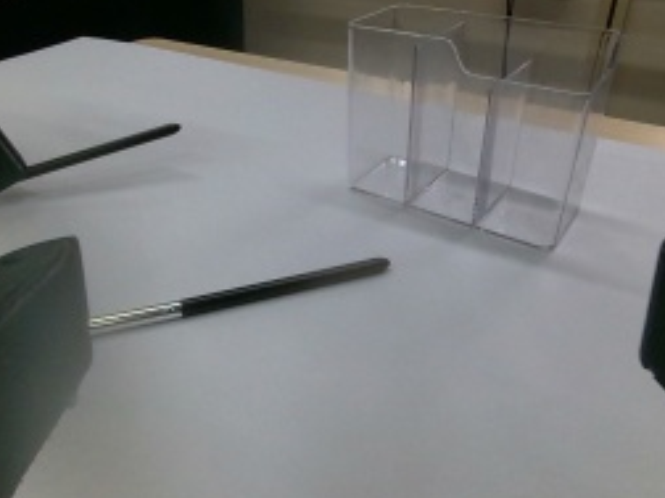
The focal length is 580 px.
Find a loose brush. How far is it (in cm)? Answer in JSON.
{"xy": [283, 285], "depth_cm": 27.0}
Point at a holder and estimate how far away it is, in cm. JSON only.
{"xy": [473, 122], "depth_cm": 28.6}
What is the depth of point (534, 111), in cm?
26.6
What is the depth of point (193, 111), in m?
0.48
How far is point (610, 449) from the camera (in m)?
0.20
